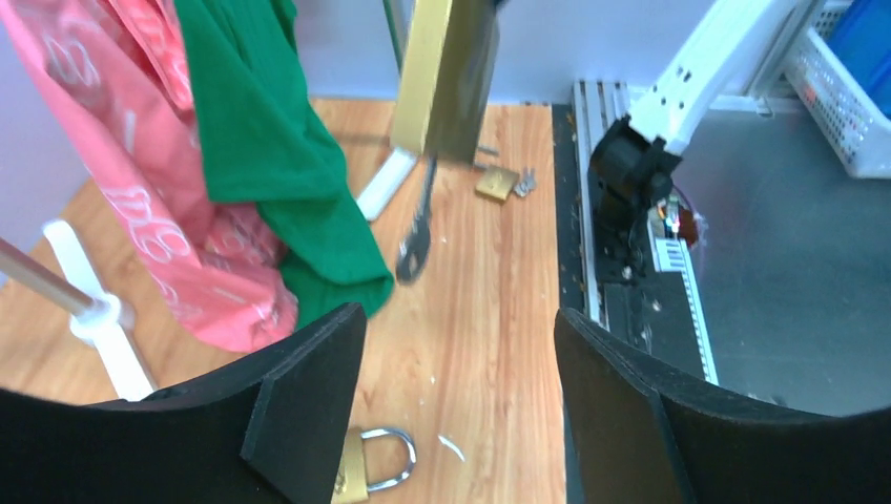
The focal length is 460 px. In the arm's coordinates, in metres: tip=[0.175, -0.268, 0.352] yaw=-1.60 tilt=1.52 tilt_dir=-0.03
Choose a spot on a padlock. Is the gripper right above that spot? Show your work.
Padlock: pixel (431, 74)
Spot straight below the gripper: (478, 495)
Error right in the picture ≈ 0.002 m
Error up in the picture ≈ 0.016 m
Picture right, in the arm's axes = (cos(yaw), sin(yaw)) = (cos(-1.60), sin(-1.60)) = (-0.029, -1.000)
Picture up, in the arm's axes = (-sin(yaw), cos(yaw)) = (1.000, -0.029)
Move = error right * picture right + error up * picture up = 0.002 * (-0.029, -1.000) + 0.016 * (1.000, -0.029) = (0.016, -0.002) m
New position = tip + move = (0.175, -0.268) + (0.016, -0.002) = (0.191, -0.270) m
Distance to move = sqrt(0.016^2 + (-0.002)^2) = 0.016 m
Lined up (within 0.02 m)? 0.016 < 0.02, so yes
